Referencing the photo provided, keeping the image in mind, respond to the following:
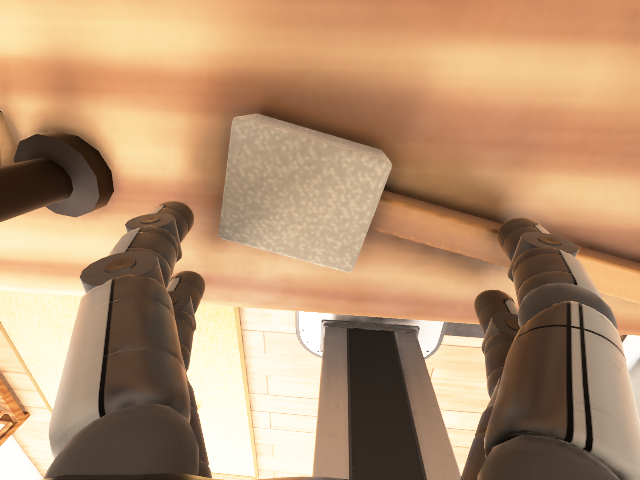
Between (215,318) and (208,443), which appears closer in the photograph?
(215,318)

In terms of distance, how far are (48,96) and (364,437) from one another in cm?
68.5

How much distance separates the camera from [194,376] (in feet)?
4.577

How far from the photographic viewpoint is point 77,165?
13.2cm

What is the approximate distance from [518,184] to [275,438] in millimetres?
1883

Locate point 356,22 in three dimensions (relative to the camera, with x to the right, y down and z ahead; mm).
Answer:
(14, -84, 111)

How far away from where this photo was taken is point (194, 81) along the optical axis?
0.124m

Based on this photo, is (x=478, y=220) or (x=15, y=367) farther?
(x=15, y=367)

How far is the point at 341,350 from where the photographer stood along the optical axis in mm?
788

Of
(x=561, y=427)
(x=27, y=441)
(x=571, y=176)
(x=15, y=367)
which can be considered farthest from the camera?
(x=27, y=441)

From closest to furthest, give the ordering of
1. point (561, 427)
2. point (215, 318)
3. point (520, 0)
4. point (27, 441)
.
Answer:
point (561, 427) → point (520, 0) → point (215, 318) → point (27, 441)

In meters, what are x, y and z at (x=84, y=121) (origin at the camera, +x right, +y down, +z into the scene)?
(-0.110, -0.055, 0.134)

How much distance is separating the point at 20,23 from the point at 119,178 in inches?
2.67

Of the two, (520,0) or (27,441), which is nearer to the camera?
(520,0)

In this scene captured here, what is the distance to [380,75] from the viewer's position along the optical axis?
118mm

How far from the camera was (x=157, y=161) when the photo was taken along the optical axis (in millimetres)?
140

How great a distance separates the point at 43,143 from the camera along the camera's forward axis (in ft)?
0.424

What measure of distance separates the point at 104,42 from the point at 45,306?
1.638 metres

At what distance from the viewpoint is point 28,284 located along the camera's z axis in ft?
0.593

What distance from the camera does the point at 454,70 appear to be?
0.115 metres

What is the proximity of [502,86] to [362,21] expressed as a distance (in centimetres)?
6.2

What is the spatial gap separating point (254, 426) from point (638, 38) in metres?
1.882

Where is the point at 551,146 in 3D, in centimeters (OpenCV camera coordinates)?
(10.0, -4.0, 12.5)
